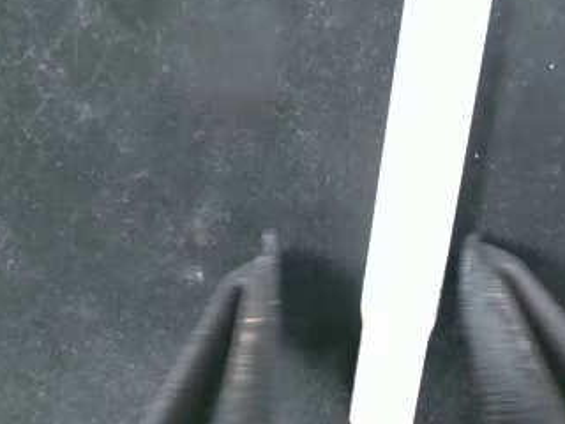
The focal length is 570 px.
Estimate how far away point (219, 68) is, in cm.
12.2
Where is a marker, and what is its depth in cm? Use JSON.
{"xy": [412, 204], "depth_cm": 12.2}
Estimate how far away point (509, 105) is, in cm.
11.8
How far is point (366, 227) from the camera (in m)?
0.12
